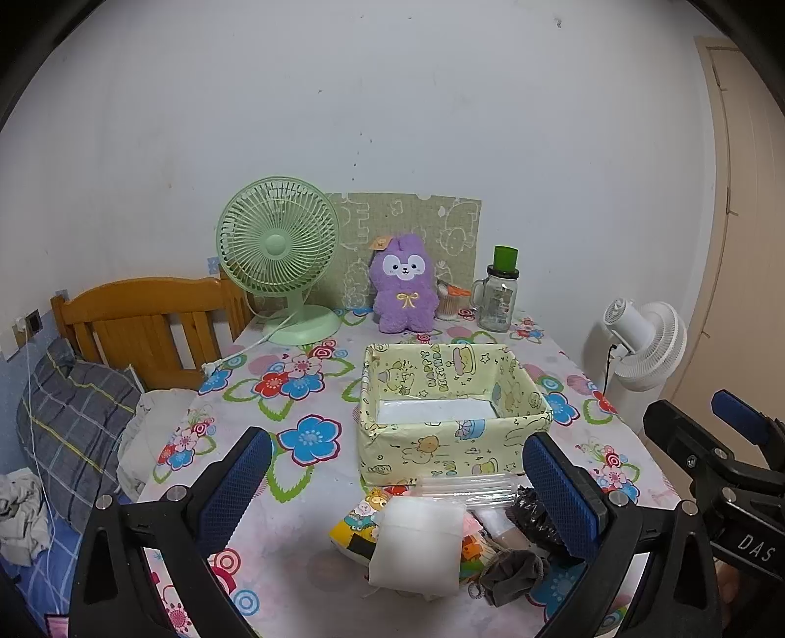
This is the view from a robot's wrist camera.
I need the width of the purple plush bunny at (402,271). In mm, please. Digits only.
124
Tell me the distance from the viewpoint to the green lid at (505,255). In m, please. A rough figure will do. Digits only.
0.58
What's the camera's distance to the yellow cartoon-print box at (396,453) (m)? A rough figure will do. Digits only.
0.27
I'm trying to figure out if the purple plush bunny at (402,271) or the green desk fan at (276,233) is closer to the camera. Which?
green desk fan
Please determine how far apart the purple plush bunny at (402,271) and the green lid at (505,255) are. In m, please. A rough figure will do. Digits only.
0.22
